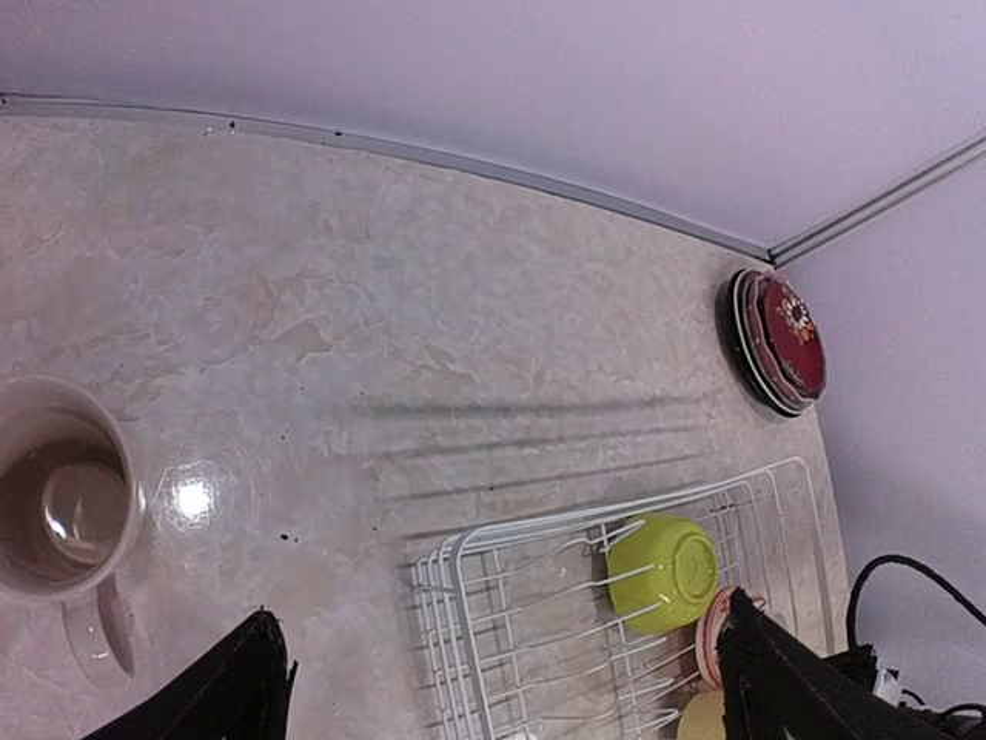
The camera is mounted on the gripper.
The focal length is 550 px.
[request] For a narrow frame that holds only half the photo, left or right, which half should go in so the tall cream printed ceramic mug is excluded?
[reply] Right.
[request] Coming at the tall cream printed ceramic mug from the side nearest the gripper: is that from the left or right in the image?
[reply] Right.
